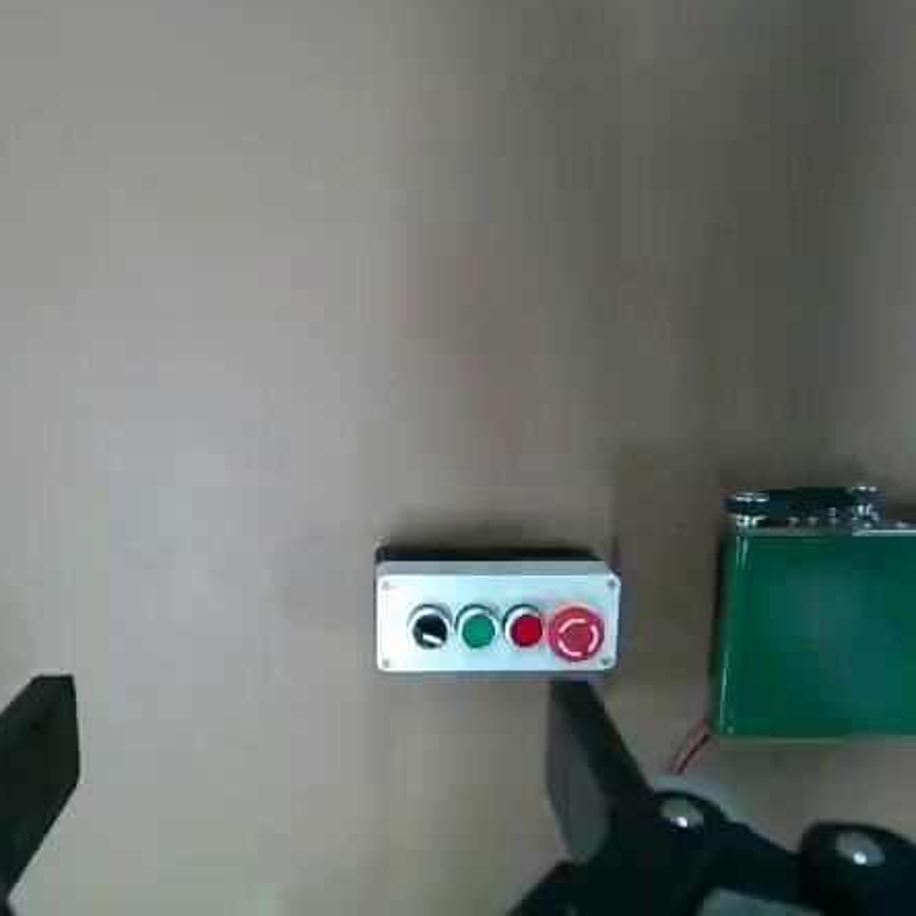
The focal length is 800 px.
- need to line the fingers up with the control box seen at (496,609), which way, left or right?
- Right
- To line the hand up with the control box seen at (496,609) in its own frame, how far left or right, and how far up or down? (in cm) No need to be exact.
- 10 cm to the right, then 12 cm down
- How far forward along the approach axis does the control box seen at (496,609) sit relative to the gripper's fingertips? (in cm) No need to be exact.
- 39 cm
